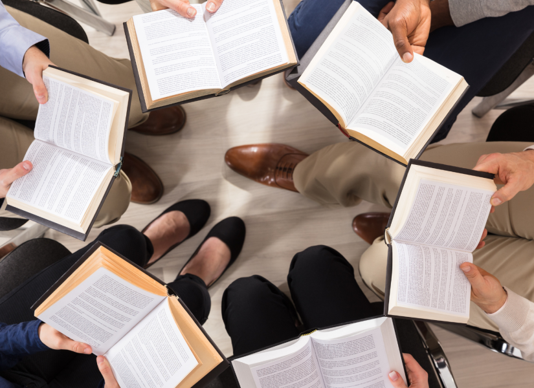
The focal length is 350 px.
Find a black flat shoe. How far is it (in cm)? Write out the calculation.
Position in the image: (227, 237)
Endpoints: (178, 275), (241, 219)
Span in pixels = √((241 − 178)² + (275 − 219)²) = 84 px
Real span ≈ 23.0 cm
Depth = focal length × real span / span in pixels = 350 × 23.0 / 84 = 95.8 cm
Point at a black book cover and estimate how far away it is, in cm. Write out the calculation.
Position in the image: (107, 191)
Endpoints: (57, 230), (114, 85)
Span in pixels = √((114 − 57)² + (230 − 85)²) = 156 px
Real span ≈ 27.4 cm
Depth = focal length × real span / span in pixels = 350 × 27.4 / 156 = 61.5 cm
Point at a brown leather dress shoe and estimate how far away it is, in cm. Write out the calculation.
Position in the image: (266, 163)
Endpoints: (224, 156), (294, 167)
Span in pixels = √((294 − 224)² + (167 − 156)²) = 71 px
Real span ≈ 19.6 cm
Depth = focal length × real span / span in pixels = 350 × 19.6 / 71 = 96.6 cm
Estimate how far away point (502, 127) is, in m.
0.782
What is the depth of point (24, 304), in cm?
66.8
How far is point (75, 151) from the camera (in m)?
0.638
